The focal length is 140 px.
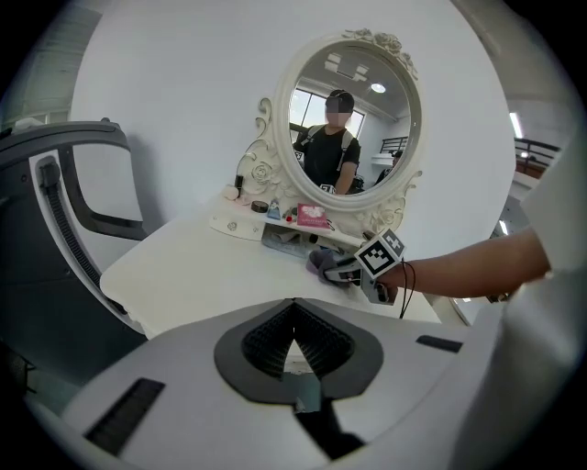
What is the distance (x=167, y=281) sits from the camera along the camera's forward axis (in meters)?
0.21

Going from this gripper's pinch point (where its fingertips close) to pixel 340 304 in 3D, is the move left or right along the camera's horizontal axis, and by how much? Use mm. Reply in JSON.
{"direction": "right", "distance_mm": 111}

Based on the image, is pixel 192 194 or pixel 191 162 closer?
pixel 191 162

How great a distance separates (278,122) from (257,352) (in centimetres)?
47.7

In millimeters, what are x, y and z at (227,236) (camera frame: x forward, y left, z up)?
(395, 194, -8)

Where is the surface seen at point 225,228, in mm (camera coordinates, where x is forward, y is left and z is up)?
(387, 199, 17)

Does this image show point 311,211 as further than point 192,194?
No

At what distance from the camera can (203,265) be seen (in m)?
0.28

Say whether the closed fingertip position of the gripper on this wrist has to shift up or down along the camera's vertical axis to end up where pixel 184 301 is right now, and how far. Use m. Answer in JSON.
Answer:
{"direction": "down", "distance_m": 0.069}

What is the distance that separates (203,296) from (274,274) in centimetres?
16.6

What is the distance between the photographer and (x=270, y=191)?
17.82 inches

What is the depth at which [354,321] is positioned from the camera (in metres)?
0.07

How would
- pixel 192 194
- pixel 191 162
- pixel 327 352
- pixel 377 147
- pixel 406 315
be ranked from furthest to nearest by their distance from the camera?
pixel 377 147
pixel 192 194
pixel 191 162
pixel 406 315
pixel 327 352

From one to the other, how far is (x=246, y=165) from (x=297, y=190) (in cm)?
18.6

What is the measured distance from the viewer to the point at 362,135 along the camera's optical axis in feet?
13.58

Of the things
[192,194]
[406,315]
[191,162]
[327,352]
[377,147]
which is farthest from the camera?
[377,147]

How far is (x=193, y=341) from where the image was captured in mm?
49

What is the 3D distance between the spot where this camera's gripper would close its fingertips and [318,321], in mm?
36

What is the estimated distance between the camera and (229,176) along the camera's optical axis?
1.523ft

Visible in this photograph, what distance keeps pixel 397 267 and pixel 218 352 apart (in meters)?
0.32

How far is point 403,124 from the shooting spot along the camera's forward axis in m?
3.65

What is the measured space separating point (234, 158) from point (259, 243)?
1.032 ft

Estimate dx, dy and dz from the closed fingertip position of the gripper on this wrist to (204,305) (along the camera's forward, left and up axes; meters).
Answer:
(0.098, 0.167, -0.076)

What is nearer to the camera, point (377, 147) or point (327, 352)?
point (327, 352)

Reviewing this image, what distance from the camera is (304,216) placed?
405 mm

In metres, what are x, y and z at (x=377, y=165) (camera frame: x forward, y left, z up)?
(4.912, -3.558, 2.847)

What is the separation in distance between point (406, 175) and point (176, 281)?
74.1 centimetres
